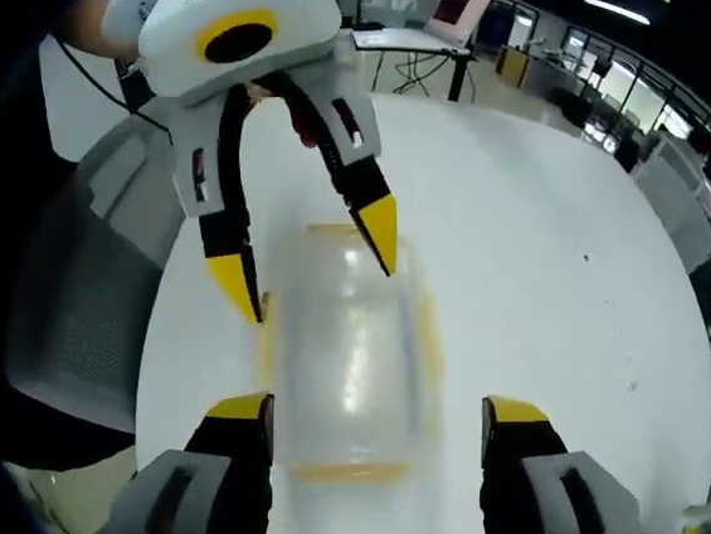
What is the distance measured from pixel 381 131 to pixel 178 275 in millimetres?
403

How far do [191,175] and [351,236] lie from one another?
0.684 ft

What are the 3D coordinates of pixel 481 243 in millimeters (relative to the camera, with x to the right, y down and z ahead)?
(153, -30, 300)

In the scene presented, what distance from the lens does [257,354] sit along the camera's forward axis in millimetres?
226

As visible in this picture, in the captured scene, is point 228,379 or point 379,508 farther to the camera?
point 228,379

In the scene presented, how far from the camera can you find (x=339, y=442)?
0.18m

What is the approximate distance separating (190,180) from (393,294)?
0.677 ft

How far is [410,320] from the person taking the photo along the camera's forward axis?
0.25 m

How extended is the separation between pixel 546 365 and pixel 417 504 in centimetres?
19.0

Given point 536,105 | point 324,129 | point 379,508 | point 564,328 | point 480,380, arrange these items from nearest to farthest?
point 324,129 < point 379,508 < point 480,380 < point 564,328 < point 536,105

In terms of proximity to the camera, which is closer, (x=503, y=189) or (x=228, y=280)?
(x=228, y=280)

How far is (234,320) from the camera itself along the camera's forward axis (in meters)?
0.24

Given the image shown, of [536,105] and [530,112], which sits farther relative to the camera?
[536,105]

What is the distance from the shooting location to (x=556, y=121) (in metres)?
2.70

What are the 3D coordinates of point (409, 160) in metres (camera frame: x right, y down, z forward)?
(0.083, -0.168, 0.389)

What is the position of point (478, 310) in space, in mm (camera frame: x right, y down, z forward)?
(127, 44, 252)

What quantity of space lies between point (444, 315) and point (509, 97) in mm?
4304

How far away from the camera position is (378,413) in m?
0.20

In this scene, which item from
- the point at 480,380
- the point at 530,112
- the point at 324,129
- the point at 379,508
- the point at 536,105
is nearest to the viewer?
the point at 324,129

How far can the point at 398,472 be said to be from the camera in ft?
0.56

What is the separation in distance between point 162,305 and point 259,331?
5.37 inches

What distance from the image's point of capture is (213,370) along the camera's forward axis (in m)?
0.21

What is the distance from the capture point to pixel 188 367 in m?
0.21
